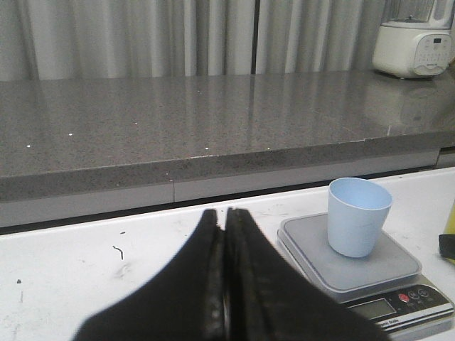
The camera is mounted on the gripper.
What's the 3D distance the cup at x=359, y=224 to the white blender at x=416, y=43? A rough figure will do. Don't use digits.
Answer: Nine hundred thirty-one millimetres.
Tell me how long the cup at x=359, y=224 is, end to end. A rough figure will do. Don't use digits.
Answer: One hundred two millimetres.
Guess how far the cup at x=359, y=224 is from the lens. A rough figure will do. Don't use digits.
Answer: Four hundred eighteen millimetres.
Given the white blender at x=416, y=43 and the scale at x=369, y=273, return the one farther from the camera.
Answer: The white blender.
